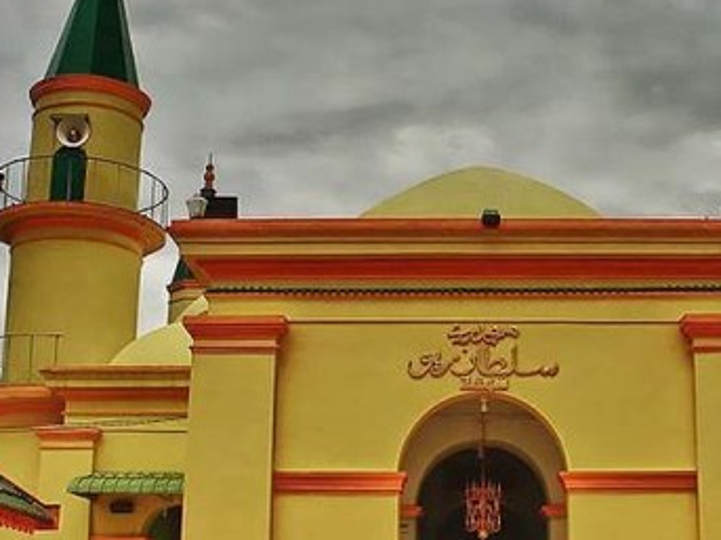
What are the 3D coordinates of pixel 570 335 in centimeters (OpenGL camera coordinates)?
(205, -63, -1189)

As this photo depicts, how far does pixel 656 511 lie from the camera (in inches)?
448

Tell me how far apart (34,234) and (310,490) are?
28.4ft

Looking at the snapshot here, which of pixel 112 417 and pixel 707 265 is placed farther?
pixel 112 417

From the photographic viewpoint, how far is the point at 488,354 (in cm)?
1191

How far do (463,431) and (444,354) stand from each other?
1784mm

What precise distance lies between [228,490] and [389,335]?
2145mm

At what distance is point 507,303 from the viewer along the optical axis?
39.5 feet

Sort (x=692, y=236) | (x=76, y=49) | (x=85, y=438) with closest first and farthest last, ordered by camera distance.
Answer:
(x=692, y=236)
(x=85, y=438)
(x=76, y=49)

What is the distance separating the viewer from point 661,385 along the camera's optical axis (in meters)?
11.7

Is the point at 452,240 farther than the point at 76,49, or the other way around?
the point at 76,49

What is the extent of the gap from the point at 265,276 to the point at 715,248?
4429mm

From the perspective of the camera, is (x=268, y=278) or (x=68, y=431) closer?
(x=268, y=278)

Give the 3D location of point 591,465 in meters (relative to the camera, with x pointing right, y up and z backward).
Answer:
(2.20, -1.86, -11.54)

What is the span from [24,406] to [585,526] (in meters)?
9.16

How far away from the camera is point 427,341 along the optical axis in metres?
12.0

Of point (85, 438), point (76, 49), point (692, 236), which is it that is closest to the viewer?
point (692, 236)

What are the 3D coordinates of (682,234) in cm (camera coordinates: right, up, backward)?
(313, 35, -1183)

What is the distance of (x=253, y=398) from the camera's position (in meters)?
11.9

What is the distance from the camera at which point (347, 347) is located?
39.7 feet

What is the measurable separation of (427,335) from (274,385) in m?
1.56

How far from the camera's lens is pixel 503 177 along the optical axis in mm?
14534

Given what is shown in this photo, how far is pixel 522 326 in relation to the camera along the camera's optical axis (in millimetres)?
11956
